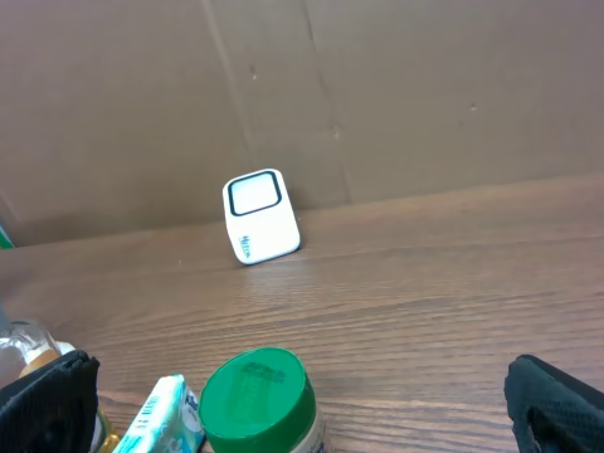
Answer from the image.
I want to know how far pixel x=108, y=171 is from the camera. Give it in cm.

It's 78.6 centimetres away.

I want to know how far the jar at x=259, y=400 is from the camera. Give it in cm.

Estimated at 22.9 centimetres.

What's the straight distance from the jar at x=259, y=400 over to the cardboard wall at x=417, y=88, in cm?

Just about 46.2 centimetres.

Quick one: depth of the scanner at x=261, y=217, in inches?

Maybe 21.2 inches.

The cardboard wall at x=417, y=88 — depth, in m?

Roughly 0.546 metres from the viewpoint.

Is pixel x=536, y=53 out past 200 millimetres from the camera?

yes

